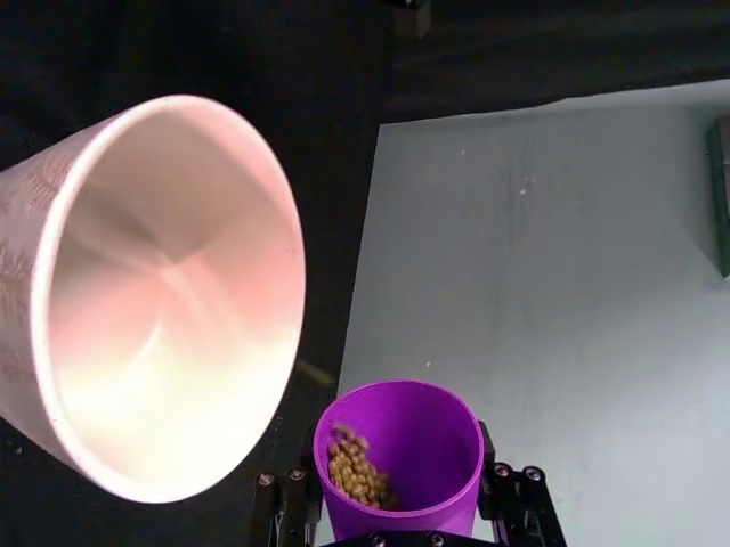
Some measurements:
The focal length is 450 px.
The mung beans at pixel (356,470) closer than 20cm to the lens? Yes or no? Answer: yes
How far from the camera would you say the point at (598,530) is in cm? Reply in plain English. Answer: The point at (598,530) lies at roughly 60.8cm from the camera.
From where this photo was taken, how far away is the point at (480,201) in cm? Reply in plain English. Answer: Judging by eye, the point at (480,201) is 77.7cm from the camera.
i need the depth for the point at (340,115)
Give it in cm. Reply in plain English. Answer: From where the picture was taken, the point at (340,115) is about 49.6cm away.
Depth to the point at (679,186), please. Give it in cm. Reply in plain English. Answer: The z-distance from the camera to the point at (679,186) is 68.7cm.
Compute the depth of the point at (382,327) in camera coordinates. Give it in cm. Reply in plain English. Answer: Seen from the camera, the point at (382,327) lies at a depth of 77.0cm.
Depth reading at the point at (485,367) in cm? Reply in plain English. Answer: The camera depth at the point at (485,367) is 70.6cm.
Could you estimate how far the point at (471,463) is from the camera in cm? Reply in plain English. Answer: The point at (471,463) appears at a camera distance of 14.2cm.
